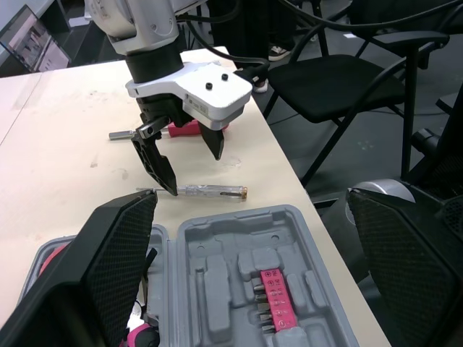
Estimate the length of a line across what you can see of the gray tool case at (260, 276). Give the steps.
Real size ~ 14.5 cm
Opposite edges: (148, 276), (328, 276)
Size in pixels = 328 - 148 = 180 px
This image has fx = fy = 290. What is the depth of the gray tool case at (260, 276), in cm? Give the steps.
Distance from the camera = focal length * real size / size in pixels = 290 * 14.5 / 180 = 23.4 cm
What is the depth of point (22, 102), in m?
0.55
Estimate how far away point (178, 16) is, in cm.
24.6
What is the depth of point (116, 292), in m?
0.07
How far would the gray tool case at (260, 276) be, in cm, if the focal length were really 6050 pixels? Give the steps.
Distance from the camera = focal length * real size / size in pixels = 6050 * 14.5 / 180 = 487.4 cm
